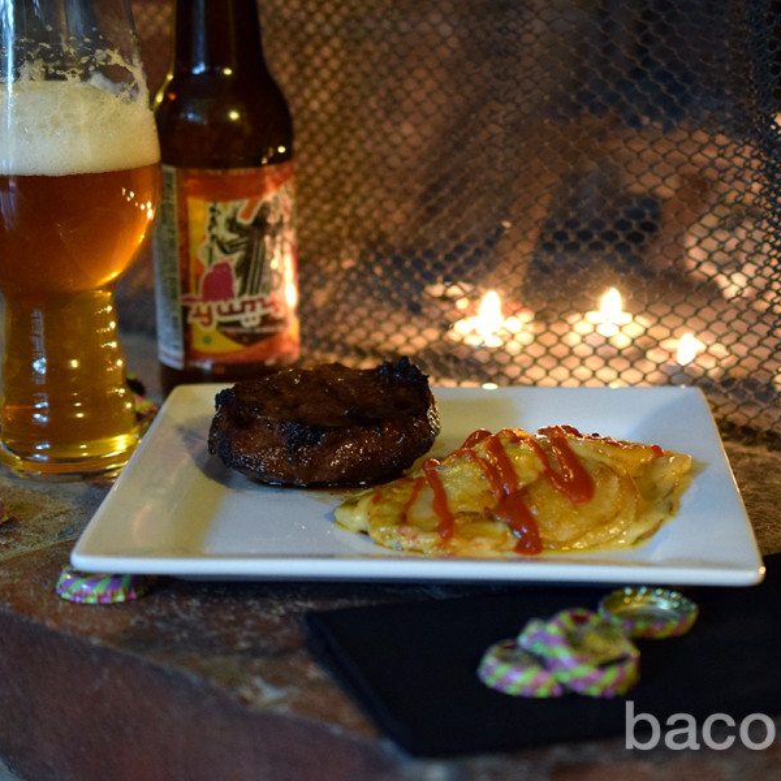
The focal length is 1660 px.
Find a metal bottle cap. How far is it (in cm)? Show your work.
Position in the image: (650, 612)
Endpoints: (599, 604), (697, 617)
Span in the image = sqrt((697 - 599)^2 + (617 - 604)^2) = 99 px
Physical span ≈ 3.1 cm
Distance = focal length * physical span / span in the image = 1660 * 3.1 / 99 = 52.0 cm
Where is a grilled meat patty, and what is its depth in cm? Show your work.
Position in the image: (327, 423)
Endpoints: (210, 434), (436, 413)
Span in the image = sqrt((436 - 210)^2 + (434 - 413)^2) = 227 px
Physical span ≈ 8.4 cm
Distance = focal length * physical span / span in the image = 1660 * 8.4 / 227 = 61.4 cm
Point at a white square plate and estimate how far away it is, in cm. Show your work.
Position in the image: (310, 546)
Endpoints: (91, 520), (737, 488)
Span in the image = sqrt((737 - 91)^2 + (520 - 488)^2) = 647 px
Physical span ≈ 22.5 cm
Distance = focal length * physical span / span in the image = 1660 * 22.5 / 647 = 57.7 cm
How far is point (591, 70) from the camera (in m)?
0.781
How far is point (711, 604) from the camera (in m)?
0.537
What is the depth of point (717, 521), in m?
0.557
